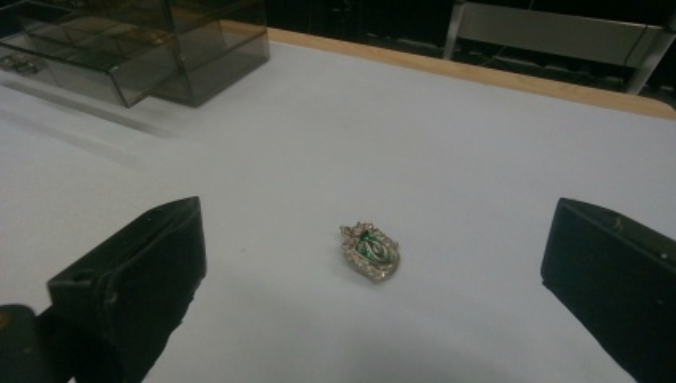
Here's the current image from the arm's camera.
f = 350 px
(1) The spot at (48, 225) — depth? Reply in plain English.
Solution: Looking through the camera, the spot at (48, 225) is about 8.9 in away.
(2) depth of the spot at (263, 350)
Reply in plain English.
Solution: The spot at (263, 350) lies at roughly 6.7 in from the camera.
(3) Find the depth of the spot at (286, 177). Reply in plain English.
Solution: The spot at (286, 177) has a depth from the camera of 10.4 in.
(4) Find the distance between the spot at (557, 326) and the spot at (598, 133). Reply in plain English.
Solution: Between the spot at (557, 326) and the spot at (598, 133), the distance is 8.9 in.
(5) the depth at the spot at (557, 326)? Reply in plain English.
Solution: The camera sees the spot at (557, 326) at a depth of 7.1 in.
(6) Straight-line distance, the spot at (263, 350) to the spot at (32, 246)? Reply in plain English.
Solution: The direct distance between the spot at (263, 350) and the spot at (32, 246) works out to 6.4 in.
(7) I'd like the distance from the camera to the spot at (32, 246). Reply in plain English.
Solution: The depth of the spot at (32, 246) is 8.3 in.
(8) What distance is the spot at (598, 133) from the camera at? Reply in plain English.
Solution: From the viewpoint of this photo, the spot at (598, 133) is 12.6 in away.
